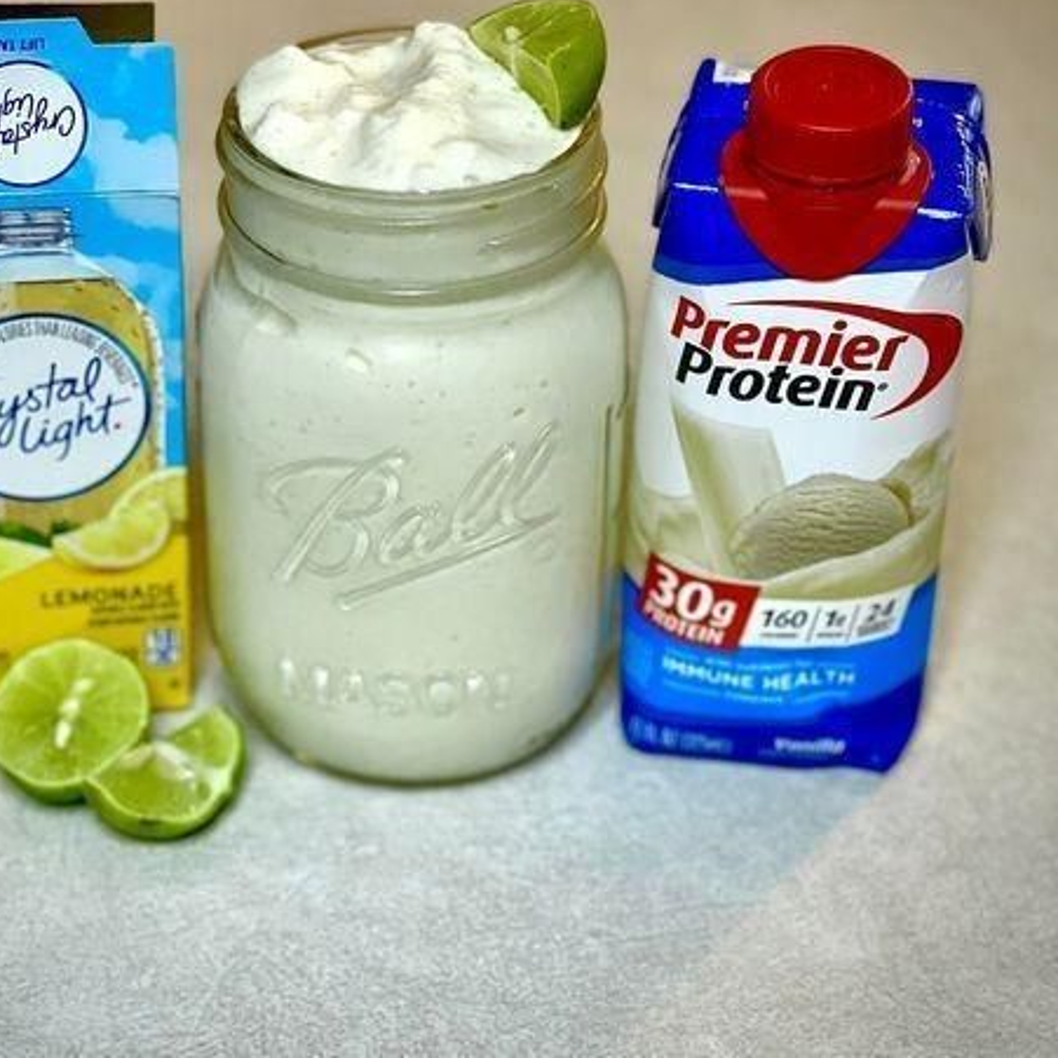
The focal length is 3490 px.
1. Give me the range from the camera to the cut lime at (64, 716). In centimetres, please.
I'd estimate 68.5cm.
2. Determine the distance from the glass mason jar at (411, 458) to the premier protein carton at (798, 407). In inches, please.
They're about 2.8in apart.
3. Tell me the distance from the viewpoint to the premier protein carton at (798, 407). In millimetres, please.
About 641mm from the camera.
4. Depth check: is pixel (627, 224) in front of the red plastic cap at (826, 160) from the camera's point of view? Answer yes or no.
no
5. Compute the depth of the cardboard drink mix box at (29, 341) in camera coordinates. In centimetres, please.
Approximately 65.7cm.
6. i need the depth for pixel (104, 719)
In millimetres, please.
Estimated at 683mm.
